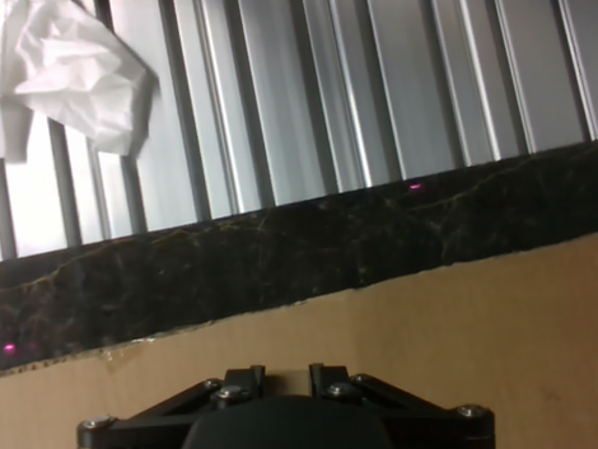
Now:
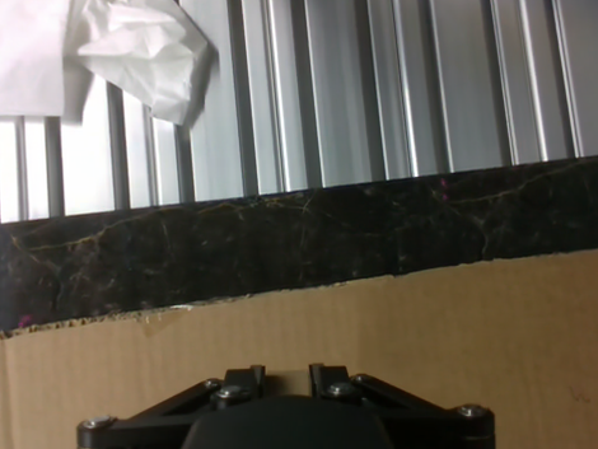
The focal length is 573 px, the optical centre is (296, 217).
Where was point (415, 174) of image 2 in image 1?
[368, 185]
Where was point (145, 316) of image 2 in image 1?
[107, 352]
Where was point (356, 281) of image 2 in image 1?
[317, 298]
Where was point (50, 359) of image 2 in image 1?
[15, 404]
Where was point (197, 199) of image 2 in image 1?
[150, 229]
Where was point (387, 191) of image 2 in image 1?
[341, 204]
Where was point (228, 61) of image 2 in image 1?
[169, 84]
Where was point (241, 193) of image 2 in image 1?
[194, 219]
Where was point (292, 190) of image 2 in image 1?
[245, 211]
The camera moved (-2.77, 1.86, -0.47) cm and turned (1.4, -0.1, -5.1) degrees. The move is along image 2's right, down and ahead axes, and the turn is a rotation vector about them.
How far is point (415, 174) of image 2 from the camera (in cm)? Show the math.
Same point in image 1: (368, 185)
Lens distortion: small
With the camera's turn undone = (368, 185) rotated by (-1.4, 0.1, 5.1) degrees = (371, 206)
Parallax in x = 371 − 415 = -44 px
Pixels from centre = 371 − 296 = 75 px
Depth = (focal length × move right − pixels from centre × move ahead) ÷ parallax = (573 × (-2.77) − 75 × (-0.47)) ÷ (-44) = (-1587.21 − (-35.25)) ÷ (-44) = -1551.96 ÷ (-44) = 35.3 cm
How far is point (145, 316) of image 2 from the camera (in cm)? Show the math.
Same point in image 1: (107, 352)
Lens distortion: small
With the camera's turn undone = (107, 352) rotated by (-1.4, 0.1, 5.1) degrees = (95, 349)
Parallax in x = 95 − 145 = -50 px
Pixels from centre = 95 − 296 = -201 px
Depth = (focal length × move right − pixels from centre × move ahead) ÷ parallax = (573 × (-2.77) − (-201) × (-0.47)) ÷ (-50) = (-1587.21 − 94.47) ÷ (-50) = -1681.68 ÷ (-50) = 33.6 cm
